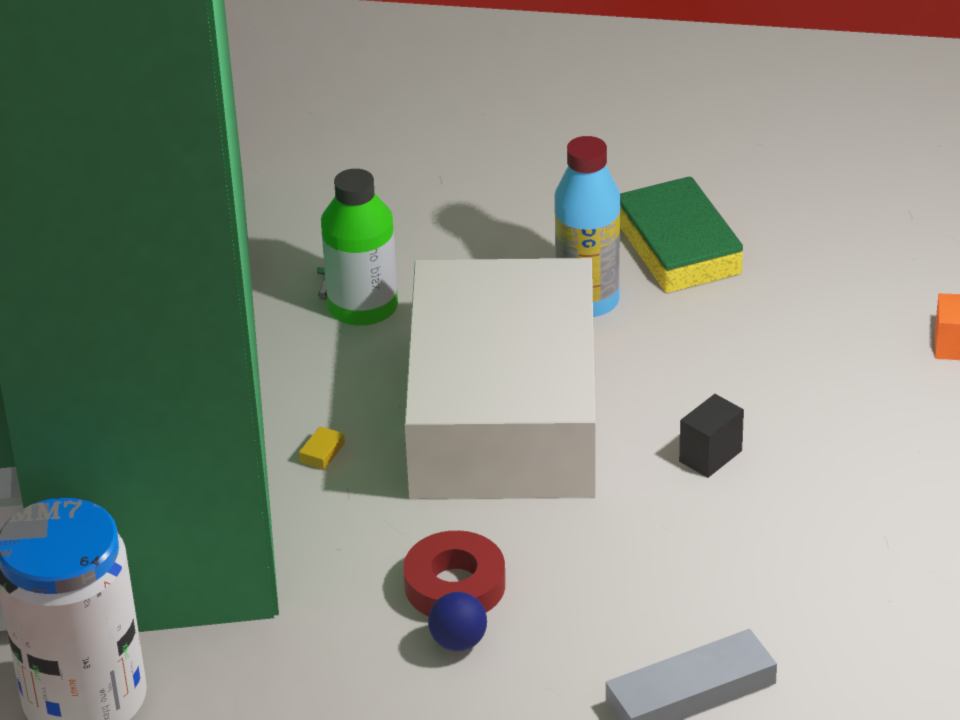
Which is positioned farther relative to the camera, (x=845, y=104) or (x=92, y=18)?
(x=845, y=104)

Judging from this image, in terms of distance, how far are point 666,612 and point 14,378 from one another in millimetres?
473

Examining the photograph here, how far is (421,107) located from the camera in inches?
91.87

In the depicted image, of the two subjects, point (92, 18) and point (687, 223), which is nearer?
point (92, 18)

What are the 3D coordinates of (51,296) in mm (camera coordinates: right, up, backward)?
(-262, 39, -1670)

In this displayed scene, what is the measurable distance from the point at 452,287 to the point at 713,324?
214 mm

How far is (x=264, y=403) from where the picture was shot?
2.04 meters

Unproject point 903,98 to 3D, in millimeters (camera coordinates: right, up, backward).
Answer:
(360, 223, -2322)

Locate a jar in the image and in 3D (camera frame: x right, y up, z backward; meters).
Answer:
(70, 613), at (-0.256, -0.158, -1.706)

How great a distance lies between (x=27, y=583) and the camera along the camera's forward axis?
5.567ft

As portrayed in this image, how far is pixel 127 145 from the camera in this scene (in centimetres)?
160.6

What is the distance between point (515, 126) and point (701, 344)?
32.6cm

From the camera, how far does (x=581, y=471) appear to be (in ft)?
6.34

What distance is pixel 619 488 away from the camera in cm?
195.7

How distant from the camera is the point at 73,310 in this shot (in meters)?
1.68

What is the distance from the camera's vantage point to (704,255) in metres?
2.12

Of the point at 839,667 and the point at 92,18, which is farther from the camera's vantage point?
the point at 839,667

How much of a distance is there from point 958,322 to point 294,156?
0.59m
